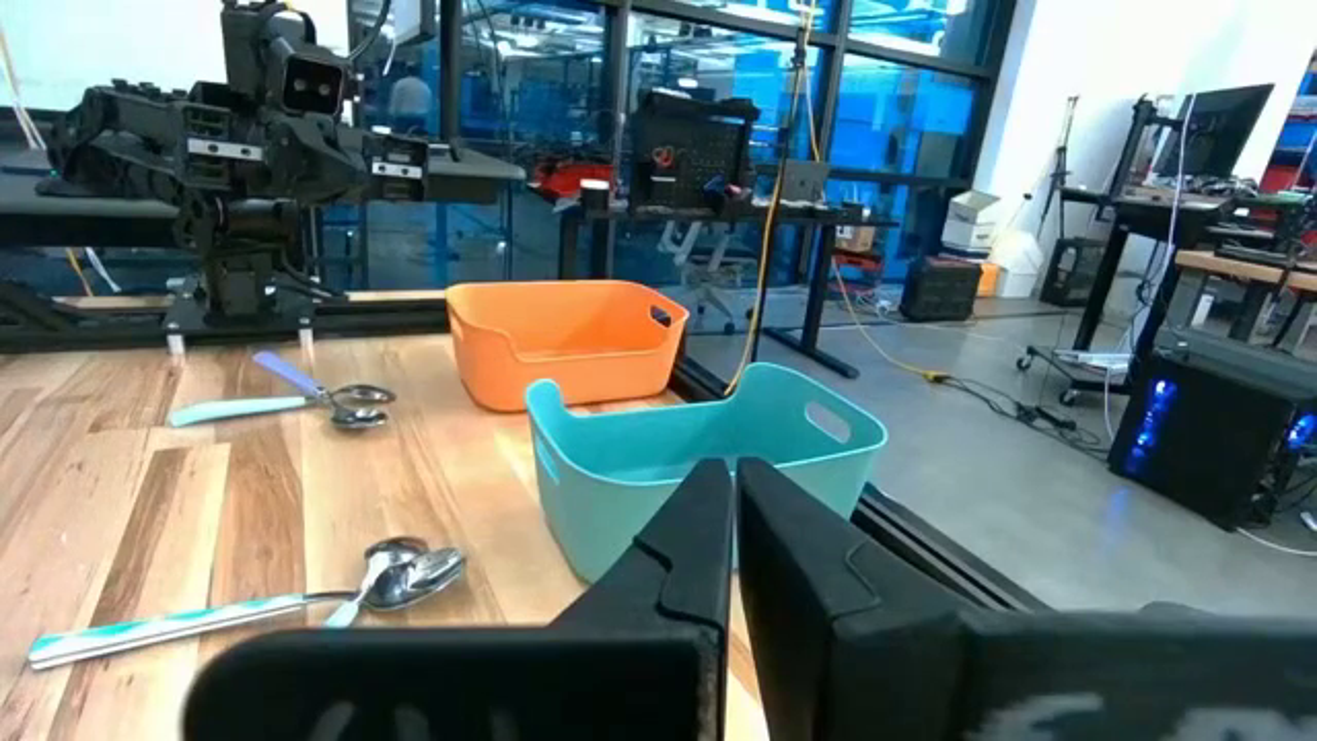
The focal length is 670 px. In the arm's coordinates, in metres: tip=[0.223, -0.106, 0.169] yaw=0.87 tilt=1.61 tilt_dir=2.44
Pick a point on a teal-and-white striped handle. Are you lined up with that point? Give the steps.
Teal-and-white striped handle: pixel (62, 647)
Where the gripper would land if lowered straight down: below the picture
Offset right in the picture ≈ -0.252 m
Offset up in the picture ≈ 0.134 m
Picture right, in the arm's axes = (cos(yaw), sin(yaw)) = (cos(0.87), sin(0.87)) = (0.645, 0.764)
Picture up, in the arm's axes = (-sin(yaw), cos(yaw)) = (-0.764, 0.645)
Move = offset right × picture right + offset up × picture up = -0.252 × (0.645, 0.764) + 0.134 × (-0.764, 0.645) = (-0.265, -0.106) m
New position = tip + move = (0.223, -0.106) + (-0.265, -0.106) = (-0.042, -0.212) m
Distance to move = √((-0.265)² + (-0.106)²) = 0.285 m
Lined up (within 0.02 m)? 0.285 ≥ 0.02, so no
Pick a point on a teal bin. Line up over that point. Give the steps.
Teal bin: pixel (614, 460)
Where the gripper would land if lowered straight down: below the picture
Offset right in the picture ≈ -0.031 m
Offset up in the picture ≈ 0.319 m
Picture right, in the arm's axes = (cos(yaw), sin(yaw)) = (cos(0.87), sin(0.87)) = (0.645, 0.764)
Picture up, in the arm's axes = (-sin(yaw), cos(yaw)) = (-0.764, 0.645)
Move = offset right × picture right + offset up × picture up = -0.031 × (0.645, 0.764) + 0.319 × (-0.764, 0.645) = (-0.264, 0.182) m
New position = tip + move = (0.223, -0.106) + (-0.264, 0.182) = (-0.041, 0.076) m
Distance to move = √((-0.264)² + 0.182²) = 0.321 m
Lined up before the move (within 0.02 m)? 0.321 ≥ 0.02, so no
